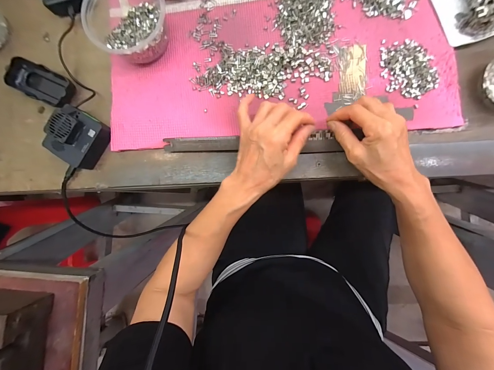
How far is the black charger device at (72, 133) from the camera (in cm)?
35.0
